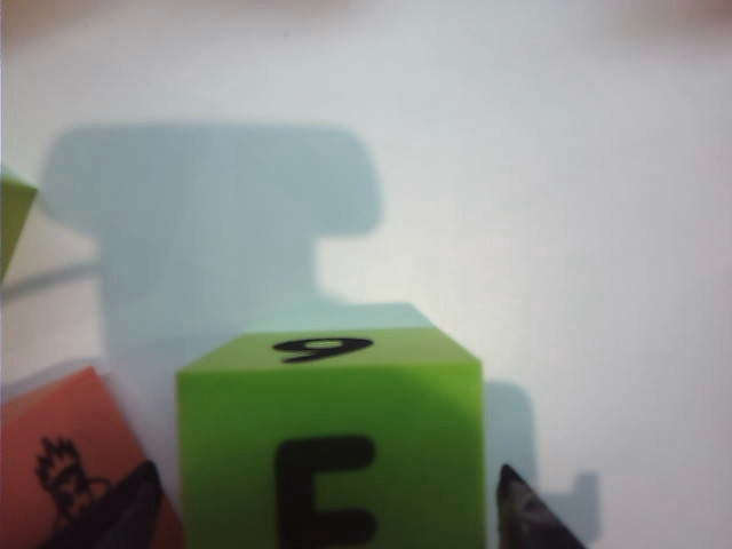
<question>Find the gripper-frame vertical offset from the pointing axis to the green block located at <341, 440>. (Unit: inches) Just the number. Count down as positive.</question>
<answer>-0.6</answer>
